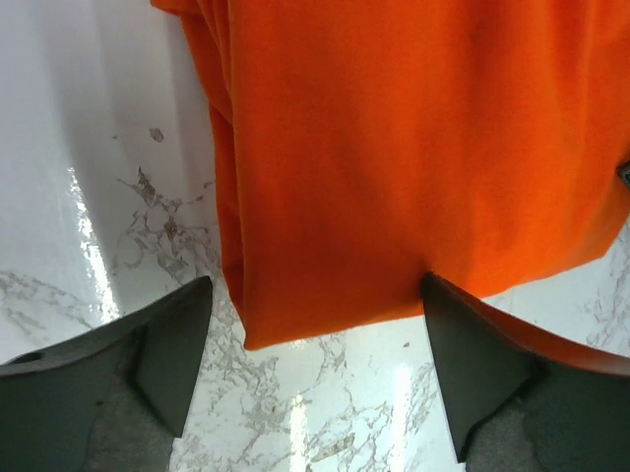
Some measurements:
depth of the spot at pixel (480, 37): 5.1 inches
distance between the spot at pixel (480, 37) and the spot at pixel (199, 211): 4.7 inches
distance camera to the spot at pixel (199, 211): 5.8 inches
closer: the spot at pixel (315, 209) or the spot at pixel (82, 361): the spot at pixel (82, 361)
